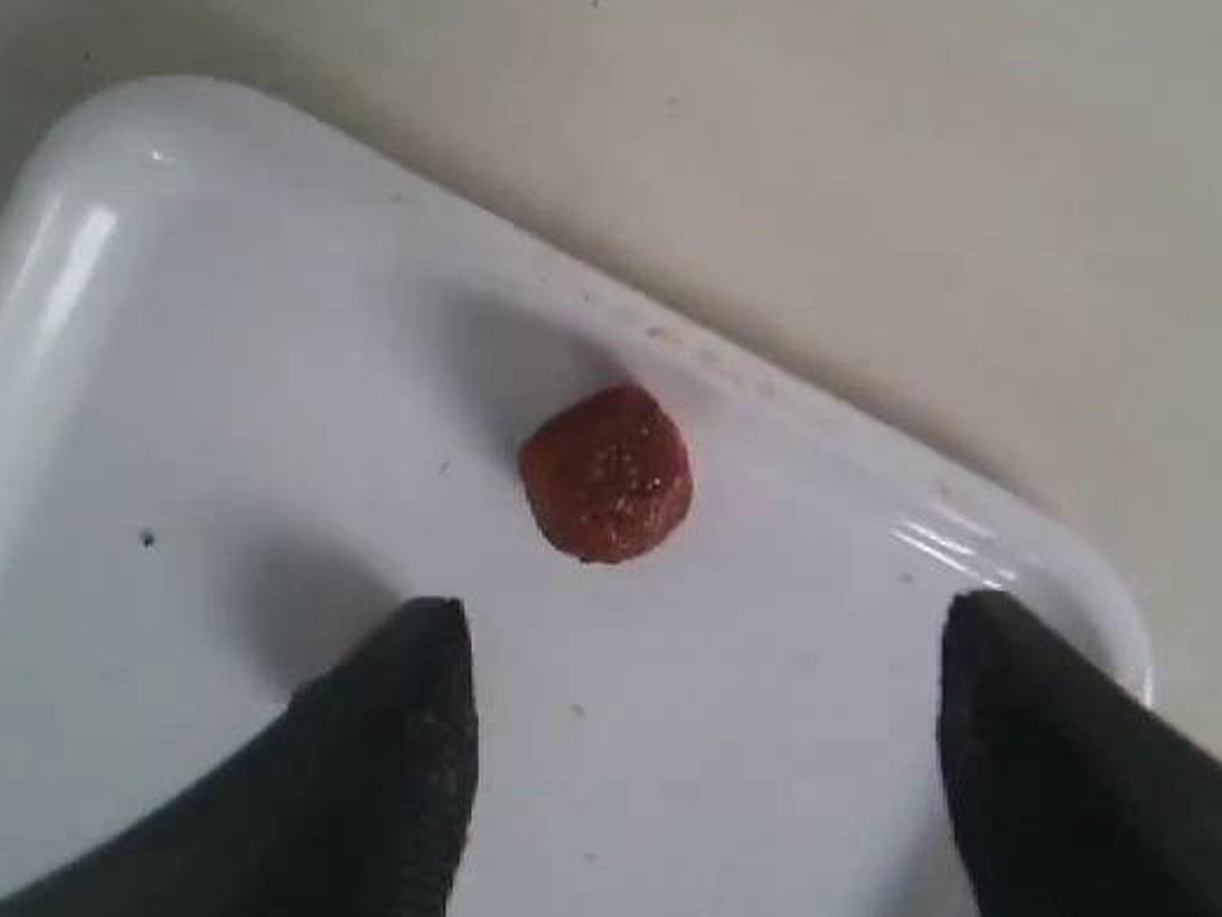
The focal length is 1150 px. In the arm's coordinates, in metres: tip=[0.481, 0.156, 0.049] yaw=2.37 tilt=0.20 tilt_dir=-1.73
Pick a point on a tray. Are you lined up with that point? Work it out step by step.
Tray: at (256, 367)
Spot straight below the gripper: (747, 491)
Offset right in the picture ~ -0.080 m
Offset up in the picture ~ 0.017 m
Picture right, in the arm's axes = (cos(yaw), sin(yaw)) = (cos(2.37), sin(2.37)) = (-0.717, 0.697)
Picture up, in the arm's axes = (-sin(yaw), cos(yaw)) = (-0.697, -0.717)
Move = offset right * picture right + offset up * picture up = -0.080 * (-0.717, 0.697) + 0.017 * (-0.697, -0.717) = (0.046, -0.068) m
New position = tip + move = (0.481, 0.156) + (0.046, -0.068) = (0.527, 0.088) m
Length of the move = sqrt(0.046**2 + (-0.068)**2) = 0.082 m
Lined up (within 0.02 m)? 0.082 >= 0.02, so no
